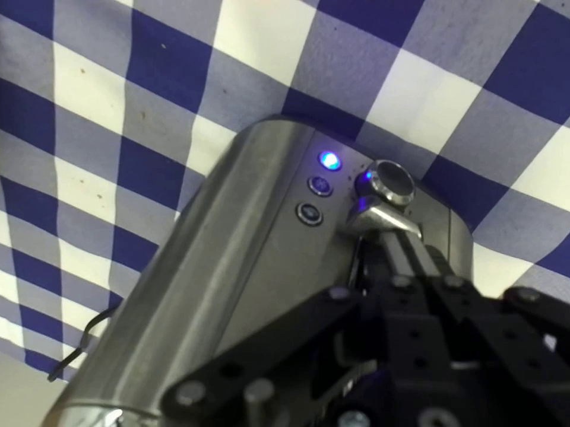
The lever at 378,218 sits 17 centimeters from the camera.
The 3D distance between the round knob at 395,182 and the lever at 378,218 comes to 2 centimeters.
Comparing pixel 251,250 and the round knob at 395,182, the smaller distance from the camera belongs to pixel 251,250.
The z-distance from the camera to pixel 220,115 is 25 centimeters.
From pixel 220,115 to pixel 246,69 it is 3 centimeters.
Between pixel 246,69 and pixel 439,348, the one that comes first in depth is pixel 439,348.
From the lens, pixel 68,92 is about 27 centimeters away.
